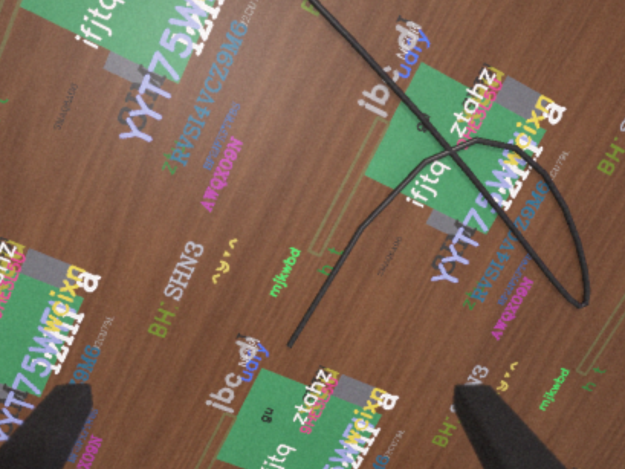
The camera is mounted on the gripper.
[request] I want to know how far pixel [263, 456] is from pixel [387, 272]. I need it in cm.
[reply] ~11 cm.
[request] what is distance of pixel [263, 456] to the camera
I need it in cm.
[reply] ~30 cm.
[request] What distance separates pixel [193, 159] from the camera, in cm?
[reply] ~25 cm.
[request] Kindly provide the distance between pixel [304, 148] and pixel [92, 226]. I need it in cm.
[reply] ~10 cm.
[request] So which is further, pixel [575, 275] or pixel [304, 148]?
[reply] Pixel [575, 275].
